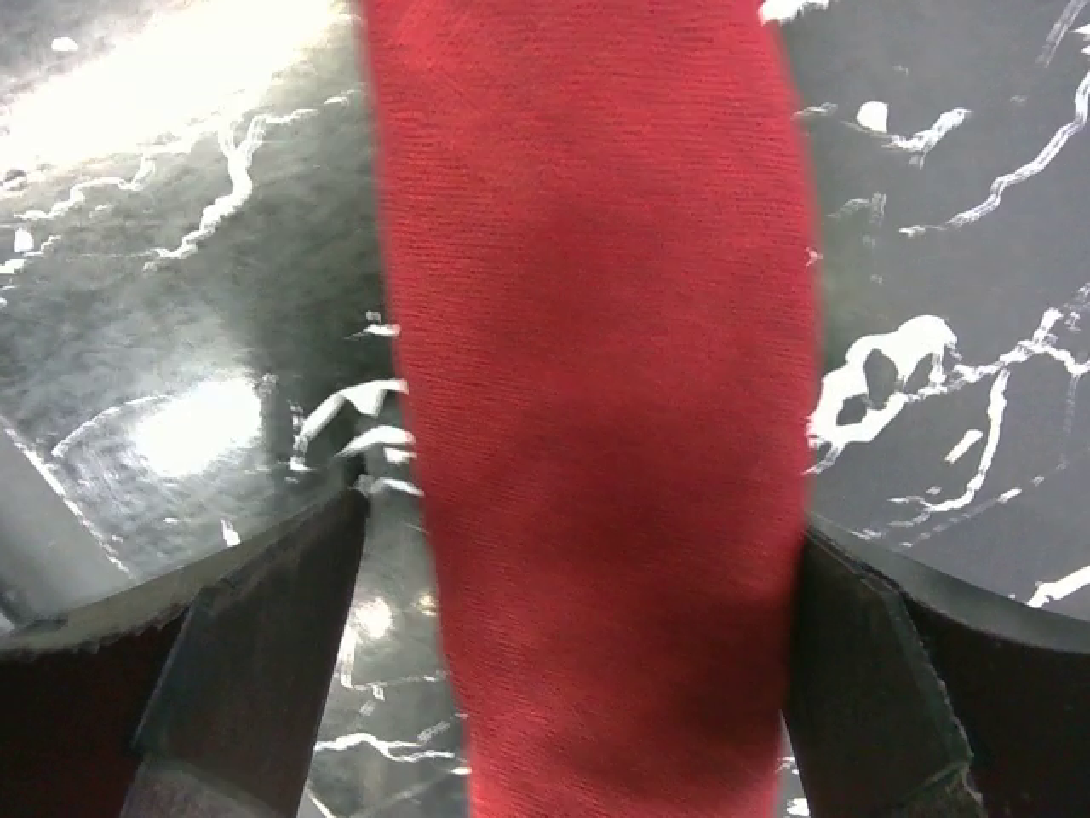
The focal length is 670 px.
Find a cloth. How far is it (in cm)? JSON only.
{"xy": [596, 220], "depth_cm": 10.8}
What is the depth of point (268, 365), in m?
0.141
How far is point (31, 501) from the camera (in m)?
0.141
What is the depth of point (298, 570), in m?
0.113
